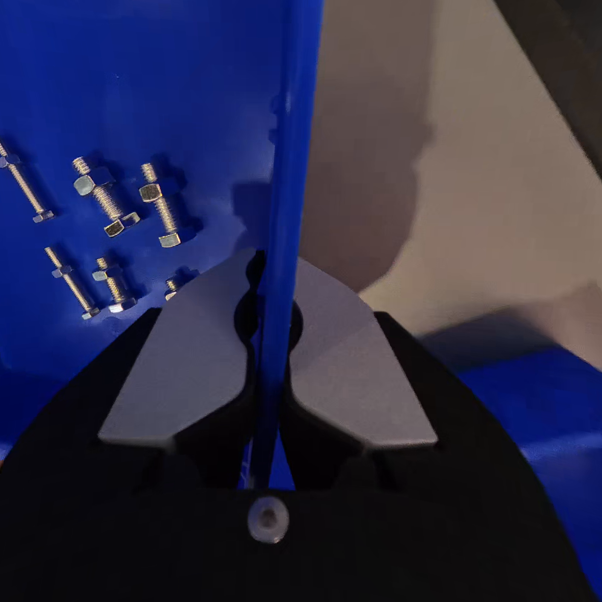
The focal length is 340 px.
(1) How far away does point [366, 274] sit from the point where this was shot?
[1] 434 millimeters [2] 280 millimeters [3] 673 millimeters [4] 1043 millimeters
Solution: [2] 280 millimeters
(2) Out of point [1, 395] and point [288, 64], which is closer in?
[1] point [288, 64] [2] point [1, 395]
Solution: [1] point [288, 64]
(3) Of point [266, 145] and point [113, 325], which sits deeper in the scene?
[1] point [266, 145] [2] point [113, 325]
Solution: [2] point [113, 325]
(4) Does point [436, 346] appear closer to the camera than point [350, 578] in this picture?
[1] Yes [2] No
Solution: [2] No
